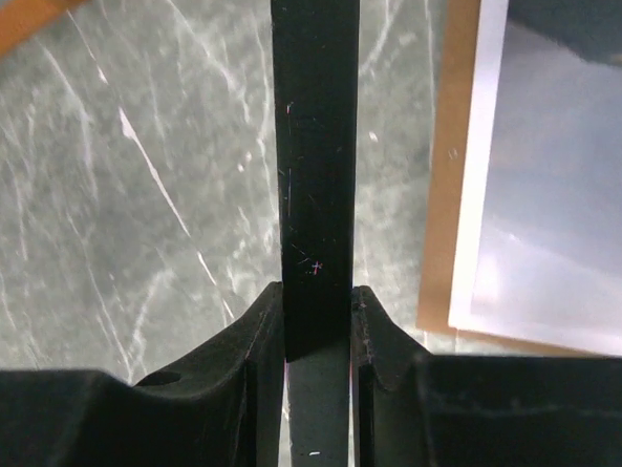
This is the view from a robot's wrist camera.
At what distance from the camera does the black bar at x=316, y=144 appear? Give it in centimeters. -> 11.2 cm
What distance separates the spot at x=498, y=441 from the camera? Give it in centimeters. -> 2.9 cm
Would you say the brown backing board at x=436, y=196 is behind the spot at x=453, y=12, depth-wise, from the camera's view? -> yes
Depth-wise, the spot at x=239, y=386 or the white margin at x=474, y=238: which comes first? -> the spot at x=239, y=386
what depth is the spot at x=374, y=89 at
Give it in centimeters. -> 24.9 cm
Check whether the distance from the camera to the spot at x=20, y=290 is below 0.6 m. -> yes
